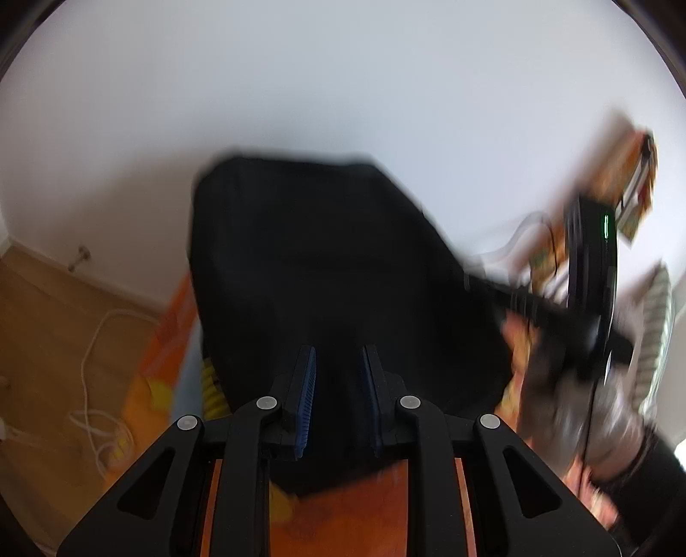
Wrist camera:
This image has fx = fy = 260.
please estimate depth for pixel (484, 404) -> ~16.3 cm
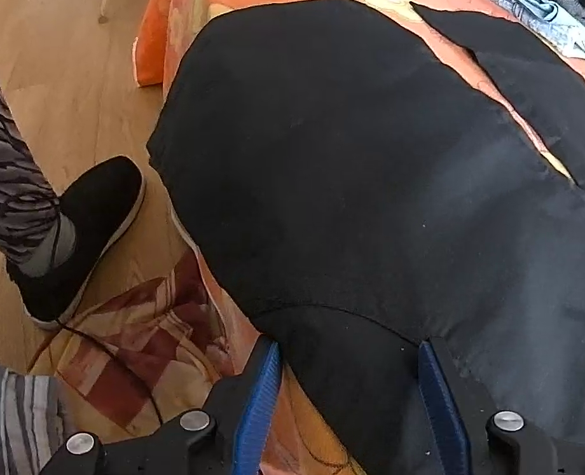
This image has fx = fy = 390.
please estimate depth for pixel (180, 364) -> ~40.3 cm
